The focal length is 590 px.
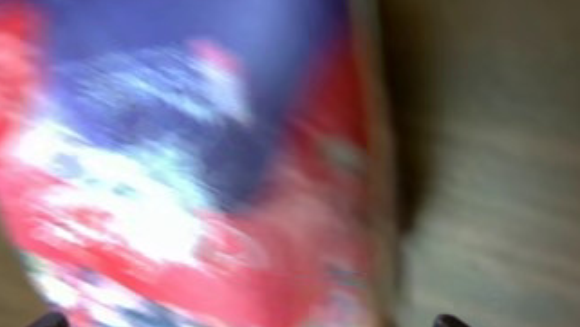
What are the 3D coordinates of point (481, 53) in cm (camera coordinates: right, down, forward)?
(5.1, -2.9, 15.8)

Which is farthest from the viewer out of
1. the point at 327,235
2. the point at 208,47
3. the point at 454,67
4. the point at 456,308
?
the point at 456,308

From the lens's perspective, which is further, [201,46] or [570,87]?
[570,87]

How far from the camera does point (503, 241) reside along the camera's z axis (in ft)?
0.61

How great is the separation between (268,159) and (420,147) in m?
0.07

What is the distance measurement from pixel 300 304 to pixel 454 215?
0.213 feet

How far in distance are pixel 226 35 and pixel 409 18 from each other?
0.211ft

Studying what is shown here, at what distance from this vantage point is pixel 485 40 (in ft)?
0.51

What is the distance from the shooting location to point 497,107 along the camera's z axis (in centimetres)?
16.4

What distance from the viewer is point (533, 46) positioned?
153 millimetres

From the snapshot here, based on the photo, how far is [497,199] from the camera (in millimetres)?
178

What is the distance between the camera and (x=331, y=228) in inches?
5.48

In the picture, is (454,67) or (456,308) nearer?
(454,67)

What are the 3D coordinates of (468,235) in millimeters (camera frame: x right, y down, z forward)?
(55, 22, 189)

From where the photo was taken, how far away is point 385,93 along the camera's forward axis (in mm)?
174

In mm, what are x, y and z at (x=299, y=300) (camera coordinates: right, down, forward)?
(2, 33, 146)

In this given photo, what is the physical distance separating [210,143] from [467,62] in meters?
0.08

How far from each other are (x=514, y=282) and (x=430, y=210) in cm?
3.5

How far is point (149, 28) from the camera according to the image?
0.12 m

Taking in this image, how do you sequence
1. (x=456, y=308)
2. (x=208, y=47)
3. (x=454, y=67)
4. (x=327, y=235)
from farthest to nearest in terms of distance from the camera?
(x=456, y=308), (x=454, y=67), (x=327, y=235), (x=208, y=47)

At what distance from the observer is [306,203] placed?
135 millimetres

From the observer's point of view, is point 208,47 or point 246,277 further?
point 246,277

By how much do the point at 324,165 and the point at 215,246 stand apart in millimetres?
33
